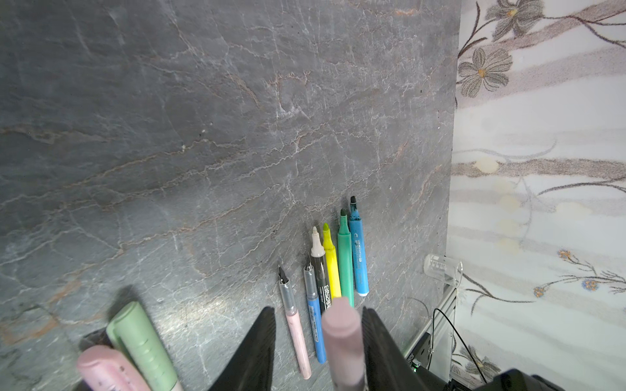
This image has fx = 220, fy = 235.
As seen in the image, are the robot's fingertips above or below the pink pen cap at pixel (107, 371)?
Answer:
The robot's fingertips appear above the pink pen cap at pixel (107, 371) in the image.
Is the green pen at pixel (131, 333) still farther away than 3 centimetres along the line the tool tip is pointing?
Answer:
Nope
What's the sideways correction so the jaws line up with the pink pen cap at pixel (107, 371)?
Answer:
10.8 centimetres to the left.
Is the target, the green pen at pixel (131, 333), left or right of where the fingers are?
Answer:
Left, judging by the image.
